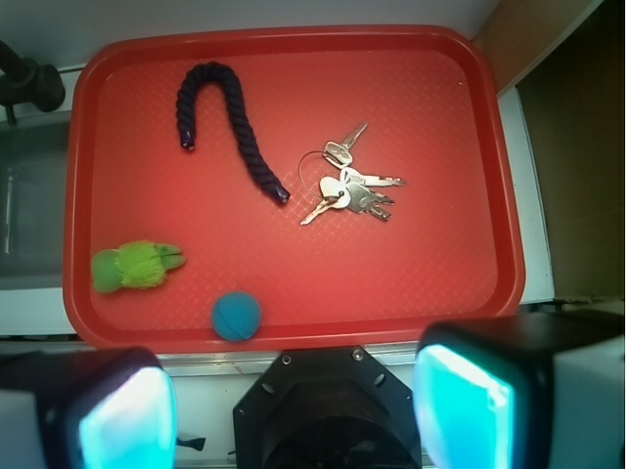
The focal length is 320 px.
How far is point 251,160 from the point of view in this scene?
29.3cm

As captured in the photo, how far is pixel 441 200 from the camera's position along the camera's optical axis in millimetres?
297

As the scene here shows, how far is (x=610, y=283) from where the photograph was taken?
0.770 feet

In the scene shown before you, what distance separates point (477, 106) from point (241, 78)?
23.2cm

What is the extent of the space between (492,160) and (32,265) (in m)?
0.452

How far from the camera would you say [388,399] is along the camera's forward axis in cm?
23.5

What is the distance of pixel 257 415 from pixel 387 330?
0.126 meters

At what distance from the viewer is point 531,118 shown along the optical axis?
299 millimetres

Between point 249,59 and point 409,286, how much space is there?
26.7 cm

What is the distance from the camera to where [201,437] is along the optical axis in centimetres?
28.3

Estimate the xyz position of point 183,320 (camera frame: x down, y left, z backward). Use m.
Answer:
(0.073, 0.102, -0.286)

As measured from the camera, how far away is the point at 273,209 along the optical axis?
11.65 inches

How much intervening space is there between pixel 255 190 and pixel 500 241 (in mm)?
230

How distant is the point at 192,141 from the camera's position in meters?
0.297

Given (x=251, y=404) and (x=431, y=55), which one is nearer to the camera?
(x=251, y=404)

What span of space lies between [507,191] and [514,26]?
14.5cm

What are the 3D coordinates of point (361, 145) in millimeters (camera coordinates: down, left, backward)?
(-89, -60, -302)

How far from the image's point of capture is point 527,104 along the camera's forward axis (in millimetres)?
301

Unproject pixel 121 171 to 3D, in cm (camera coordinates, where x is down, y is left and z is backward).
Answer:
(-6.5, 16.7, -30.1)
